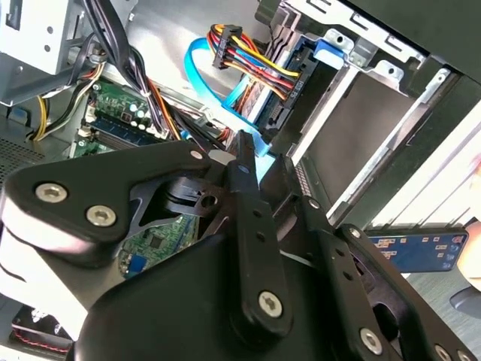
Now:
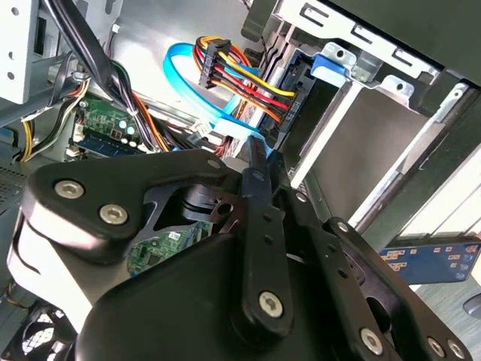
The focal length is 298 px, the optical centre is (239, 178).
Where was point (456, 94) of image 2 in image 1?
[440, 78]
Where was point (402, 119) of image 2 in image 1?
[394, 105]
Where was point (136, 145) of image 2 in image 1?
[145, 128]
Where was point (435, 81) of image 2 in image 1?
[422, 66]
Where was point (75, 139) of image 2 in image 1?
[88, 120]
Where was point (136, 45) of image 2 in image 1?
[149, 33]
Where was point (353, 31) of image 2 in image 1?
[352, 19]
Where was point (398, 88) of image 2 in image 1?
[390, 72]
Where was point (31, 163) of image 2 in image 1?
[42, 142]
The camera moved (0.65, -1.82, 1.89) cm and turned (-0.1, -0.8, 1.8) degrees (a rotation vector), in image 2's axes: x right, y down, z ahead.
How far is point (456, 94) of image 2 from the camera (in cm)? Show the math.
In image 1: (440, 78)
Lens distortion: small
With the camera's turn undone = (440, 78) rotated by (0.1, 0.8, -1.8) degrees = (443, 70)
Shift in y = 70 - 94 = -24 px
Pixels from centre = 70 - 178 = -108 px
Depth = (focal length × move down - pixels from centre × move ahead) / shift = (298 × (-1.82) - (-108) × 1.89) / (-24) = (-542.36 - (-204.12)) / (-24) = -338.24 / (-24) = 14.1 cm
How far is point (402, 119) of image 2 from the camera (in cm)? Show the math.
In image 1: (394, 105)
Lens distortion: small
With the camera's turn undone = (394, 105) rotated by (0.1, 0.8, -1.8) degrees = (397, 99)
Shift in y = 99 - 119 = -20 px
Pixels from centre = 99 - 178 = -79 px
Depth = (focal length × move down - pixels from centre × move ahead) / shift = (298 × (-1.82) - (-79) × 1.89) / (-20) = (-542.36 - (-149.31)) / (-20) = -393.05 / (-20) = 19.7 cm
